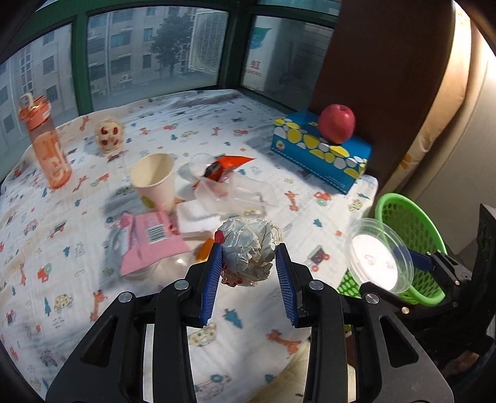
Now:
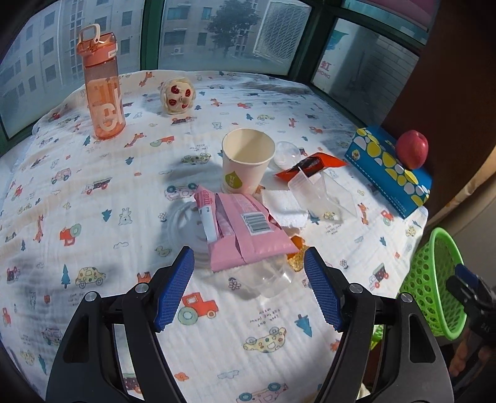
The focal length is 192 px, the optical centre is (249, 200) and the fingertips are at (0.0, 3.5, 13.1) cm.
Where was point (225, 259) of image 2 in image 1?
[131, 266]
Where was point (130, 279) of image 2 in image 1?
[88, 298]
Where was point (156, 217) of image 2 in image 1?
[100, 245]
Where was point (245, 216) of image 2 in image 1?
[149, 229]
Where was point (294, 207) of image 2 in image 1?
[204, 213]
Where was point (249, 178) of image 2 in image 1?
[158, 197]
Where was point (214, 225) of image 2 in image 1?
[127, 242]
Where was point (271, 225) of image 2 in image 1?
[167, 233]
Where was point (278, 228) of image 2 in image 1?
[174, 234]
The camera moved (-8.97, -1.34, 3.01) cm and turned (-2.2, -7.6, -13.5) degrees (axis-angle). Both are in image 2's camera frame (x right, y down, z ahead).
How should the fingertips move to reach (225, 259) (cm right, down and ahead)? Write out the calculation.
In image 1: (131, 266)
Lens distortion: too large to triangulate
Estimated depth ≈ 14.4 cm
Right of the camera ≈ -1.9 cm
Down from the camera ≈ 4.6 cm
From the fingertips = (right, down, depth) - fingertips = (-1.9, 4.6, 14.4) - (0.0, 3.5, 13.1) = (-1.9, 1.1, 1.3) cm
Is that point where the fingertips would close? maybe
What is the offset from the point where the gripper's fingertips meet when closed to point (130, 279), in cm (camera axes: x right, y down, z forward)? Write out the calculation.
In image 1: (88, 298)
Lens distortion: too large to triangulate
Estimated depth ≈ 17.4 cm
Right of the camera ≈ -13.7 cm
Down from the camera ≈ 9.0 cm
From the fingertips = (right, down, depth) - fingertips = (-13.7, 9.0, 17.4) - (0.0, 3.5, 13.1) = (-13.7, 5.5, 4.3) cm
Is that point where the fingertips would close? no
